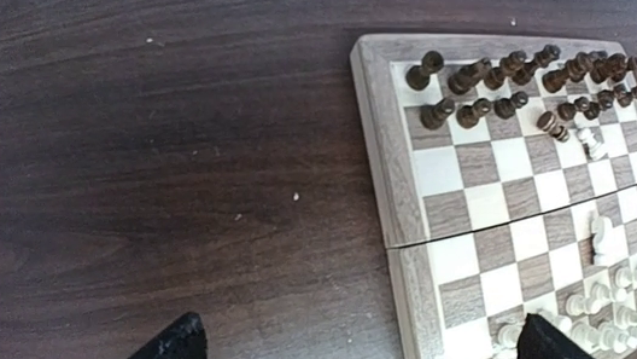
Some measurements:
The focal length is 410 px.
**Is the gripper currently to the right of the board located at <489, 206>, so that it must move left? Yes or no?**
No.

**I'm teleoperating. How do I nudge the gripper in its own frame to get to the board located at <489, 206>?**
Right by 0.084 metres, down by 0.067 metres and forward by 0.154 metres.

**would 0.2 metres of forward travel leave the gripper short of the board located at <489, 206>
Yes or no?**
No.

